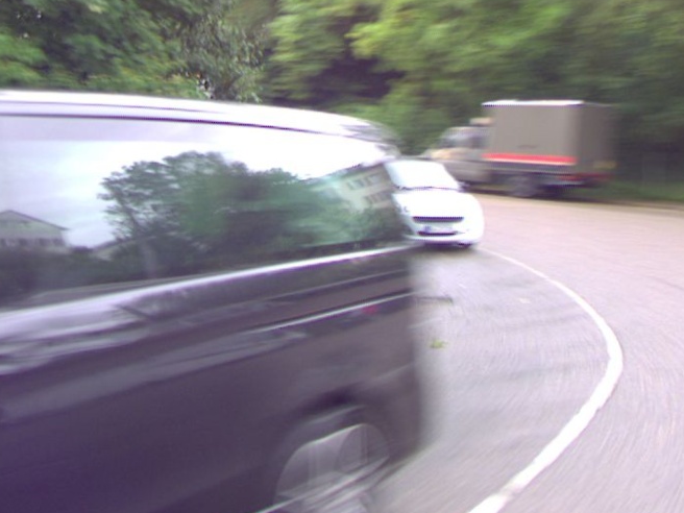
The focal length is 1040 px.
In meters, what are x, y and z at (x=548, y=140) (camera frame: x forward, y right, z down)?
(35.33, 6.30, -3.61)

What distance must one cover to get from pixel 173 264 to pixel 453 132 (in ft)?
115

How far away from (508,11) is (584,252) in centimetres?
2085

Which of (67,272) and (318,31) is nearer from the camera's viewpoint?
(67,272)

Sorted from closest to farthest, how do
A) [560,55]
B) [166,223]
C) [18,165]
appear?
[18,165] → [166,223] → [560,55]

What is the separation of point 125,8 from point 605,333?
24.2 feet

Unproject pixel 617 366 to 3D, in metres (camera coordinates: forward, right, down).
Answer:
(9.14, 2.10, 0.82)

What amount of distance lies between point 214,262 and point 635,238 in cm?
1774

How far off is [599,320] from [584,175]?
2453cm

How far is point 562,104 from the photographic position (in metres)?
34.8

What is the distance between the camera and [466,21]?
3823 cm

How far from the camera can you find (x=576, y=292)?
1372 cm

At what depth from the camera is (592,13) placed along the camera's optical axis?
35.3 m

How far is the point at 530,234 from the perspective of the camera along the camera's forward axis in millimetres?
20594

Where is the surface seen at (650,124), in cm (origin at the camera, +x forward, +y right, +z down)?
(3608, 941, -413)

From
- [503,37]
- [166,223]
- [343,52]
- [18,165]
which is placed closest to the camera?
[18,165]

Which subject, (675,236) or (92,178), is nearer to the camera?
(92,178)

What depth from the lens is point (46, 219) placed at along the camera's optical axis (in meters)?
2.93

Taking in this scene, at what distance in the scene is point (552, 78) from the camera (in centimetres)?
4240

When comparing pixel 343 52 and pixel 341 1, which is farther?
pixel 343 52

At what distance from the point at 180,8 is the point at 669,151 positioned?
27967 millimetres

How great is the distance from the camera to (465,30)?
37.8 meters

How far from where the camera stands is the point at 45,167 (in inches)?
117
